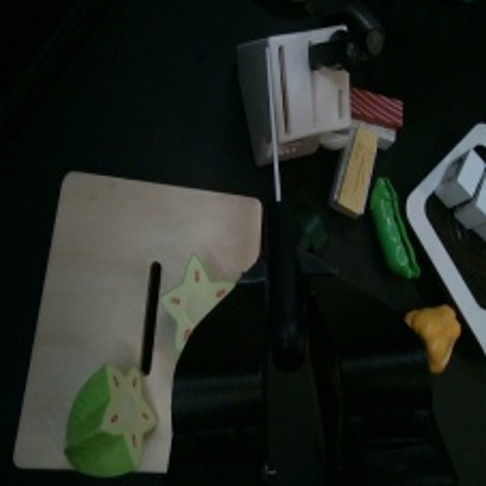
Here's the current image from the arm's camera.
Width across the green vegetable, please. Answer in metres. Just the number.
0.033
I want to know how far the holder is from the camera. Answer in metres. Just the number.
0.264
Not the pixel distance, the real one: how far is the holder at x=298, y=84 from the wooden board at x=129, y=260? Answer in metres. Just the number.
0.159
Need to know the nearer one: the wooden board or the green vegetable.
wooden board
